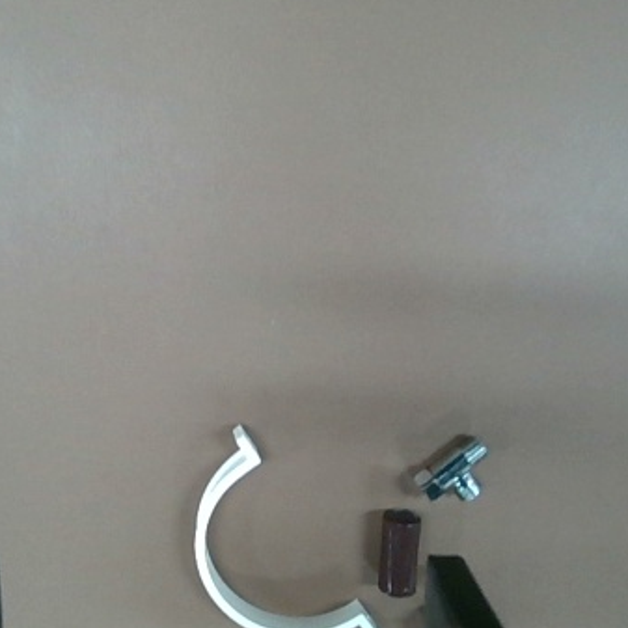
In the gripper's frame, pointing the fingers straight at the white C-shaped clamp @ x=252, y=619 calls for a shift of 0.006m to the right and 0.204m down.
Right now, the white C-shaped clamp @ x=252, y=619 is 0.434m from the gripper tips.
